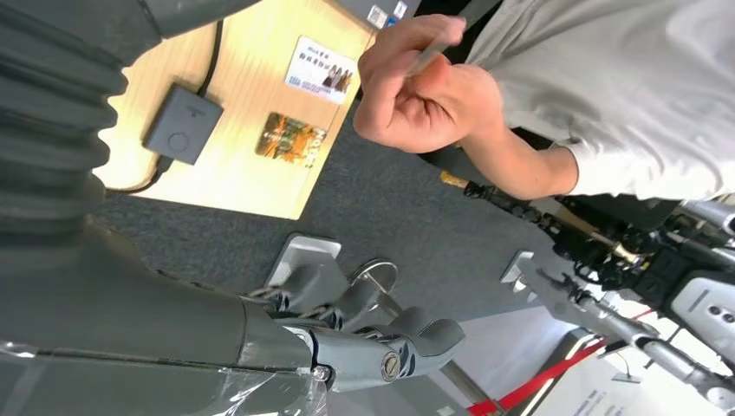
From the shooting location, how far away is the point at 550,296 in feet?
9.966

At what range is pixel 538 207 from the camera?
2033 millimetres

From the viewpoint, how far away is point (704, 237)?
58.46 inches
